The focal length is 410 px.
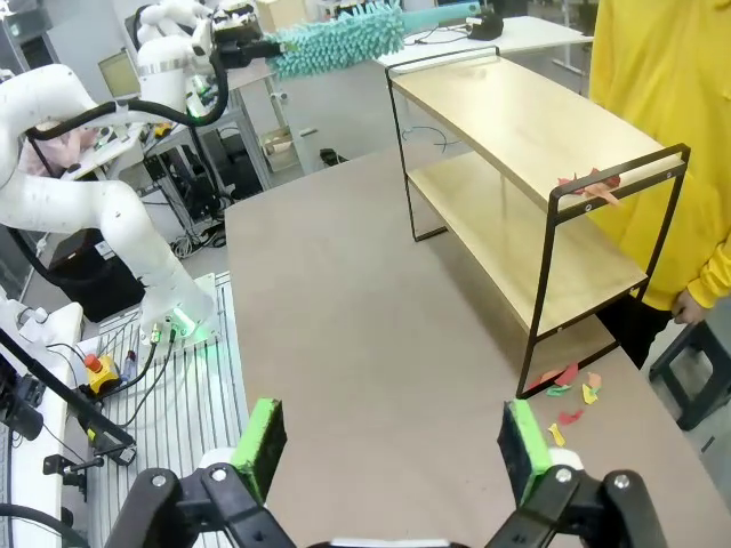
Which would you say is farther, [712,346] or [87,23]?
[87,23]

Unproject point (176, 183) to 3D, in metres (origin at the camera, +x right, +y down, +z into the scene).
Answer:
(-1.168, -0.619, 2.336)

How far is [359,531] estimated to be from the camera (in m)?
0.478

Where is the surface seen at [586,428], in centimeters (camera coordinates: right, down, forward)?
(31.4, 20.6, 49.9)

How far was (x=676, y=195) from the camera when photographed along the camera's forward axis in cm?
37.0

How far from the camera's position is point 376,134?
3129 millimetres

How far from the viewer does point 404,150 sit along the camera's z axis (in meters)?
1.087

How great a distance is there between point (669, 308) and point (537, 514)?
87.9 cm

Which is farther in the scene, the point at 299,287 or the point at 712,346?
the point at 712,346

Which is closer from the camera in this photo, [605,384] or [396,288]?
[605,384]

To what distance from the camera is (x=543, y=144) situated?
38.7 cm

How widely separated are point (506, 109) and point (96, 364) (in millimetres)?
1027

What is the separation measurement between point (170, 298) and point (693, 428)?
1728 mm

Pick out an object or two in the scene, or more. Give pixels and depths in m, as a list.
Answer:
- shelf (525, 171): 0.360 m
- duster (337, 39): 0.677 m

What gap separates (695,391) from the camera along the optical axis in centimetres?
117.7

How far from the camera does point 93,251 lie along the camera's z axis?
1948mm

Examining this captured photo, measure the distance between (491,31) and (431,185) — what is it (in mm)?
1588

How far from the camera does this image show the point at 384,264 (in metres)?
0.804
